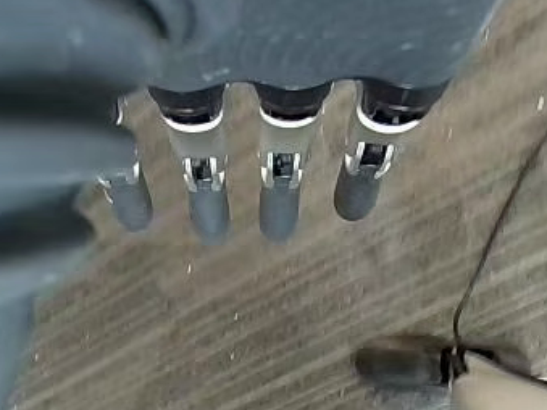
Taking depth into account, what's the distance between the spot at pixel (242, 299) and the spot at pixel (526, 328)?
Around 0.344 metres, point to point.
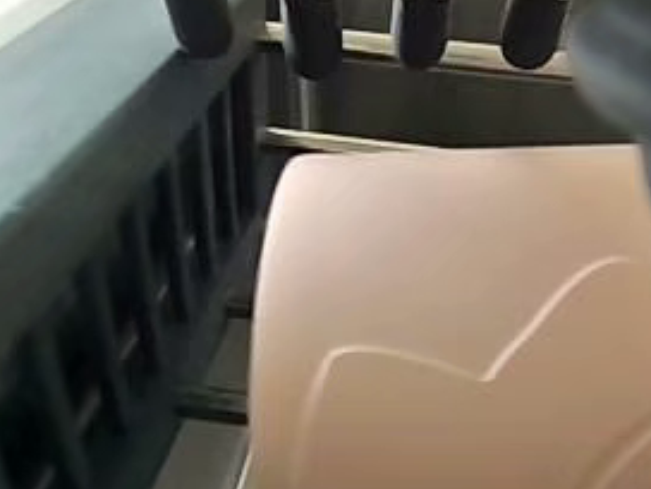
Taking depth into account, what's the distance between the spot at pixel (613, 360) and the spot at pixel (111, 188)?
Around 0.071 metres, point to point.
